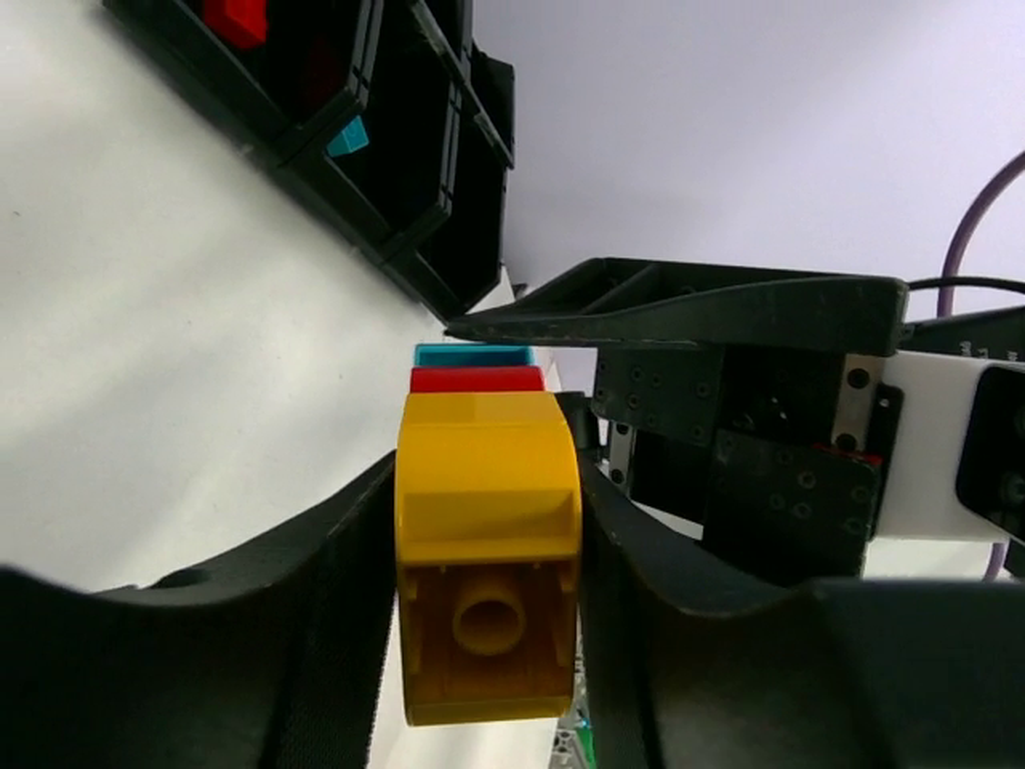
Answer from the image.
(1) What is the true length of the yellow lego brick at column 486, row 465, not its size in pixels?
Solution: Roughly 6.3 centimeters.
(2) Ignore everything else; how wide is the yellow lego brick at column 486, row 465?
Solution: Something like 3.2 centimeters.
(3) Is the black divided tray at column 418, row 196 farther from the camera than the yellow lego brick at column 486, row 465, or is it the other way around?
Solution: That's the black divided tray.
